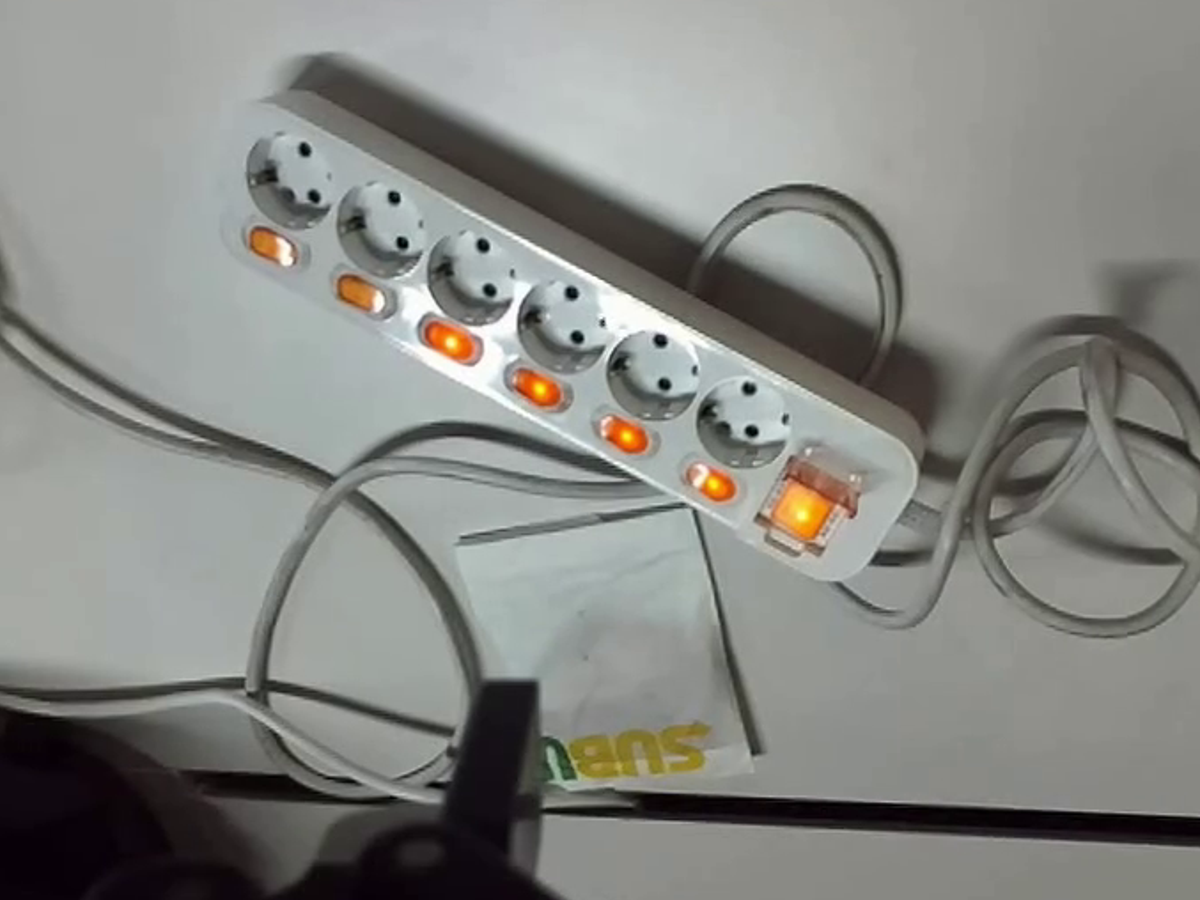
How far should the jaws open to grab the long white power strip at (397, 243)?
7.8cm
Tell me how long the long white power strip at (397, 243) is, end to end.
31.4cm
